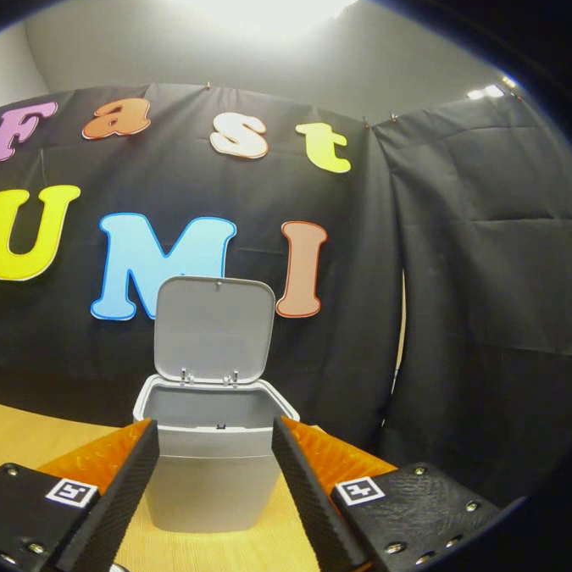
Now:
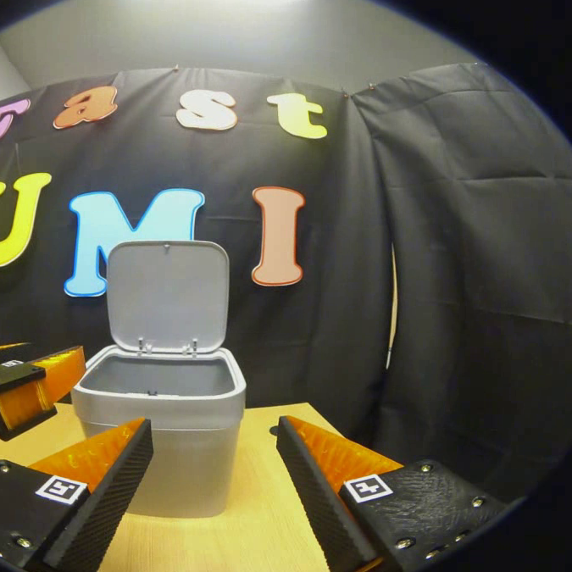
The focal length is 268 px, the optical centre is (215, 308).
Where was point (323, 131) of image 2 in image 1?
[347, 165]
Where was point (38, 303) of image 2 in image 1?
[61, 322]
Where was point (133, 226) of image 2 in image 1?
[165, 252]
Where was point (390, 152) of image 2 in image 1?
[407, 189]
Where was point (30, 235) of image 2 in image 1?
[56, 250]
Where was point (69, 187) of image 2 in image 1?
[100, 204]
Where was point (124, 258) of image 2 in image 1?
[174, 292]
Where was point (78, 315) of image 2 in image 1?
[103, 338]
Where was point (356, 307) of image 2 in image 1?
[367, 337]
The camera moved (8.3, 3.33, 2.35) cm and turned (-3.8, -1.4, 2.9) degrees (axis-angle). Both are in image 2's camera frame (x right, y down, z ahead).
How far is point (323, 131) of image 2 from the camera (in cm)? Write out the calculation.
Match in image 1: (347, 165)
Lens distortion: too large to triangulate
Depth by eye ≈ 64.4 cm
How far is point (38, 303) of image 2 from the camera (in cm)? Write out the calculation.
Match in image 1: (61, 322)
Lens distortion: too large to triangulate
Depth by eye ≈ 58.3 cm
